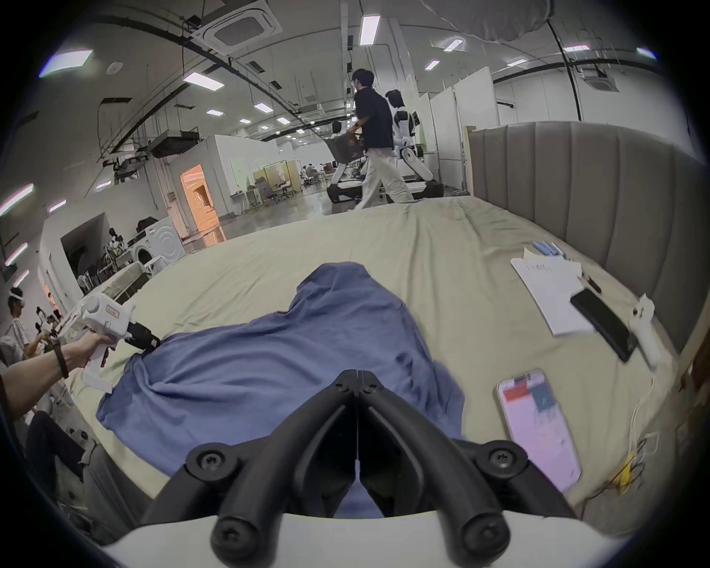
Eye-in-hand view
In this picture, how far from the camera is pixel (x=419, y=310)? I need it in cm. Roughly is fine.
33 cm.
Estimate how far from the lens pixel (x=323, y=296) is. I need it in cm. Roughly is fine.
39 cm.
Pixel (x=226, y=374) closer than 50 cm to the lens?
Yes.
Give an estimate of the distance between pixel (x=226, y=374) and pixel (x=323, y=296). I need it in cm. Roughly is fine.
22 cm.
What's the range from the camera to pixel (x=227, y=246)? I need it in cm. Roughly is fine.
98 cm.
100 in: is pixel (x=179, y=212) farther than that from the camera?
Yes.
